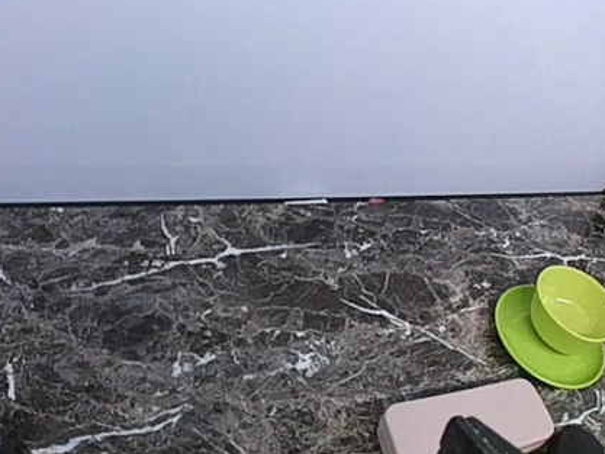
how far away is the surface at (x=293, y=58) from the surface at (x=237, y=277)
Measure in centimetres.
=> 25.5 centimetres
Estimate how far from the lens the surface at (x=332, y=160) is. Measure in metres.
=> 0.655 metres
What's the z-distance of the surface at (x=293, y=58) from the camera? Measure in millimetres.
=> 550 millimetres
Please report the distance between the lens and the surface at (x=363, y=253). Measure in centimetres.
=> 59.3 centimetres
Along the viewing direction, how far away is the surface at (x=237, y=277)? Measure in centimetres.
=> 52.1 centimetres
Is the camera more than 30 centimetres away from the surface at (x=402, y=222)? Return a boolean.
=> true
